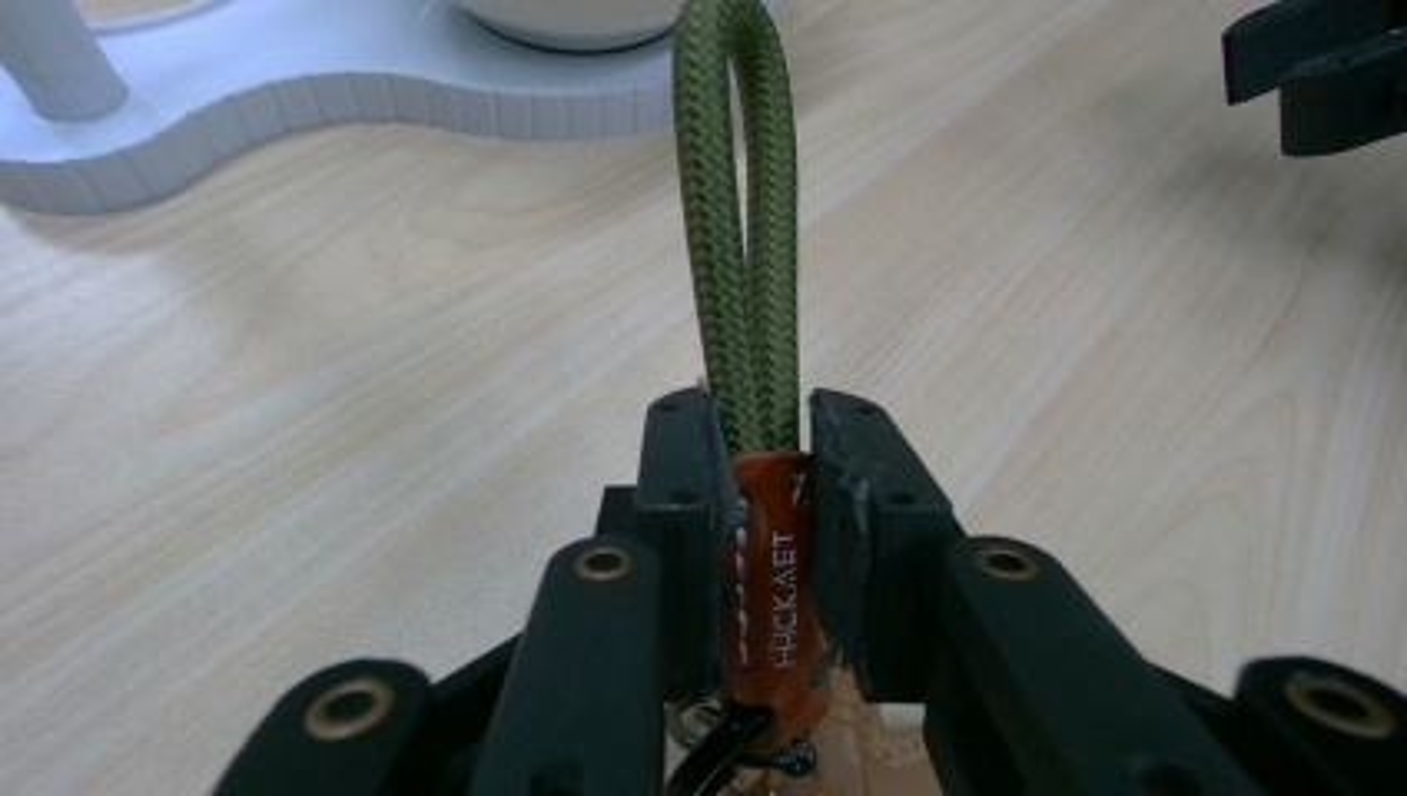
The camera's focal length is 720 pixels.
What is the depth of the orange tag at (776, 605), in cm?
8.9
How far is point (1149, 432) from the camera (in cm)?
18.3
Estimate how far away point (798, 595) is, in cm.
8.9
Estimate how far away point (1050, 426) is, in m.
0.180
